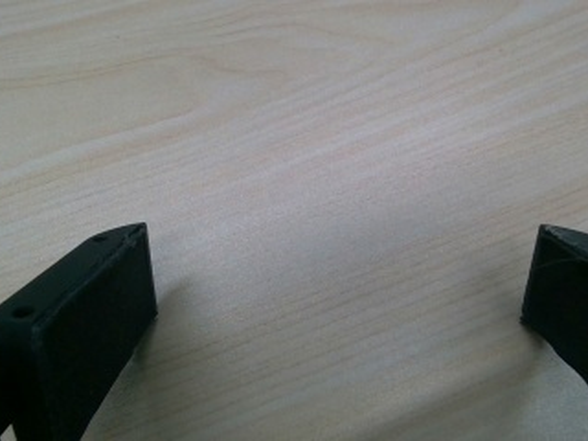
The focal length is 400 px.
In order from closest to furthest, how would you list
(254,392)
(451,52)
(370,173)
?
(254,392), (370,173), (451,52)

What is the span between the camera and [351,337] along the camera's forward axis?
0.099 meters

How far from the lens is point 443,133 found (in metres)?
0.124

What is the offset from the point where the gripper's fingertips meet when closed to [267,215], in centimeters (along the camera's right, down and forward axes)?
(-2.0, -0.9, 0.1)

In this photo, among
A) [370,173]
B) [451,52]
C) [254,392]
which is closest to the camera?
[254,392]

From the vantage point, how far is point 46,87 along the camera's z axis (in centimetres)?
13.9

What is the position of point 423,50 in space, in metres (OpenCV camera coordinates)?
(0.046, -0.060, 0.140)

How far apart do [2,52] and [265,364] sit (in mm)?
147

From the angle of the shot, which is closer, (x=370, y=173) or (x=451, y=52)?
(x=370, y=173)

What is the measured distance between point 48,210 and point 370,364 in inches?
3.94

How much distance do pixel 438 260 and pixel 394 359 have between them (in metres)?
0.029

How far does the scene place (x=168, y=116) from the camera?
0.430ft

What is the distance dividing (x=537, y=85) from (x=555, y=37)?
26mm

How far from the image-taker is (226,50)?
0.470 feet

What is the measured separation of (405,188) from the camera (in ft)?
0.382

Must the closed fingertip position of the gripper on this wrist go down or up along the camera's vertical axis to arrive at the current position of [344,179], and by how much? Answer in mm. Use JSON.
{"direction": "up", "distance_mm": 20}

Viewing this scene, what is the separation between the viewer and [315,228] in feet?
0.367

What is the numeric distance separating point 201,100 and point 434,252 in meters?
0.089

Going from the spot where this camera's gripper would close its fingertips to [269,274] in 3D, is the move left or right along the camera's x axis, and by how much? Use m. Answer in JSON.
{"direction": "left", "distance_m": 0.019}

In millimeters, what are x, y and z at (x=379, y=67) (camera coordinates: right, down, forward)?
(30, -53, 137)

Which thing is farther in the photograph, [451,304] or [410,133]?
[410,133]

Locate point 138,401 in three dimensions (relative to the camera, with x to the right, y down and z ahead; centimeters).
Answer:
(-3.7, 4.3, 9.4)

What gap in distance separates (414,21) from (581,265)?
0.112 meters

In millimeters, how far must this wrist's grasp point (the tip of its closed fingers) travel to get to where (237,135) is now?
48

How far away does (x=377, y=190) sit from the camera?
0.116m

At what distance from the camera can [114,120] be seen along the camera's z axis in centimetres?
13.1
